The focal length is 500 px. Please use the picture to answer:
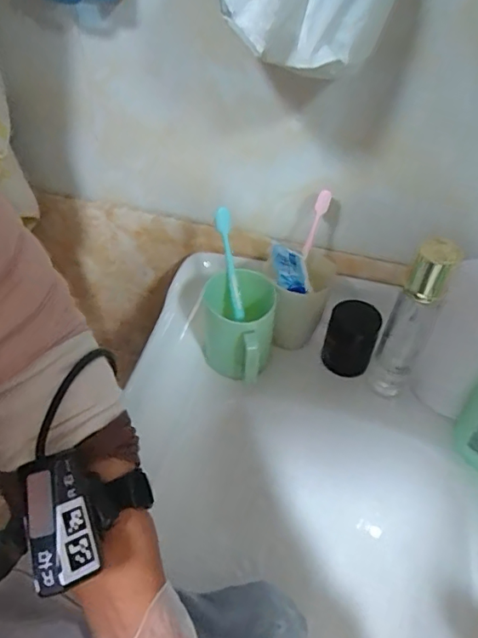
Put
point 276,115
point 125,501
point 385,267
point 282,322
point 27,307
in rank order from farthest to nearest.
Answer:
point 385,267 → point 282,322 → point 276,115 → point 125,501 → point 27,307

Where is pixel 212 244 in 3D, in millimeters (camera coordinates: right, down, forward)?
(-35, -98, 656)

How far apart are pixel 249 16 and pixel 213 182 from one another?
0.25 metres

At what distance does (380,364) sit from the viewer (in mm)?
548

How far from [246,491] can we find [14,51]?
0.56 metres

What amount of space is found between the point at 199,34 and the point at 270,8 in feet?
0.51

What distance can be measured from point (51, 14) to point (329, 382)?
1.611 feet

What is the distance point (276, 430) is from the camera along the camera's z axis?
58.0cm

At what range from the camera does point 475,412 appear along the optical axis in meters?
0.47

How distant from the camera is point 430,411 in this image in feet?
1.79

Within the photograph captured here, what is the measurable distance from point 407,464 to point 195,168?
15.95 inches

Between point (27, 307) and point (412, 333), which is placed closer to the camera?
point (27, 307)

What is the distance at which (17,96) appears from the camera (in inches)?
23.32

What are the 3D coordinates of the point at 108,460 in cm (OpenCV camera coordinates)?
(-8.2, 8.9, 31.2)

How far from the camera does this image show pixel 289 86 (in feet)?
1.52

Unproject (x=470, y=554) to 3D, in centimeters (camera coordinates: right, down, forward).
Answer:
(21.9, 22.2, 46.8)

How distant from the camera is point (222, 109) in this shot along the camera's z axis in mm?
508

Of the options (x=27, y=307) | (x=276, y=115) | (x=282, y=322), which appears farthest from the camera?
(x=282, y=322)

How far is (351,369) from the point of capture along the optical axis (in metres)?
0.57

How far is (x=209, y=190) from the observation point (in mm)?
595

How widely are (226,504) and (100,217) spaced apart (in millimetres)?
407

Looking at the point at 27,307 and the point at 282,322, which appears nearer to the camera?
the point at 27,307

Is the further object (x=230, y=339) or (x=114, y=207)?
(x=114, y=207)
